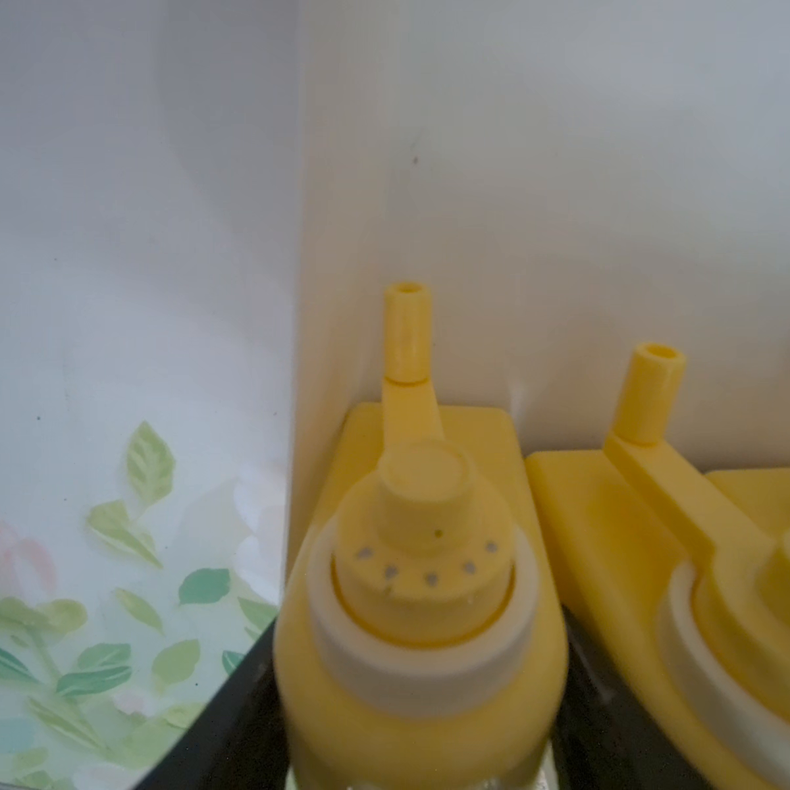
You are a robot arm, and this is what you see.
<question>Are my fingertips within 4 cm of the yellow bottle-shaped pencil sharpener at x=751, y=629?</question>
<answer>No.</answer>
